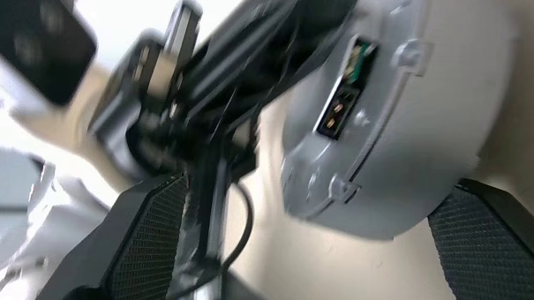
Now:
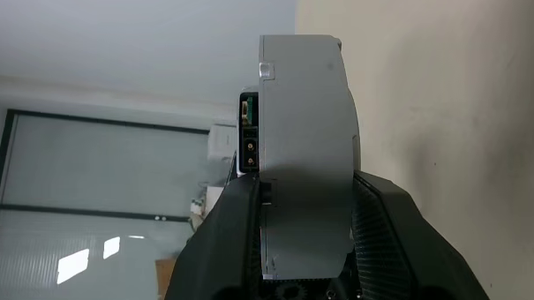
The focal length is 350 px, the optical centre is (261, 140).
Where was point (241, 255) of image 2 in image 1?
on the gripper
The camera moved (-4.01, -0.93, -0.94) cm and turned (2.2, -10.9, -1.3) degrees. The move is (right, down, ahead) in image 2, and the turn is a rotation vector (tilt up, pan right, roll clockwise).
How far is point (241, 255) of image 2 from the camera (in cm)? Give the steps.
In image 1: it moves with the camera, so can't triangulate
Depth ≈ 6.2 cm
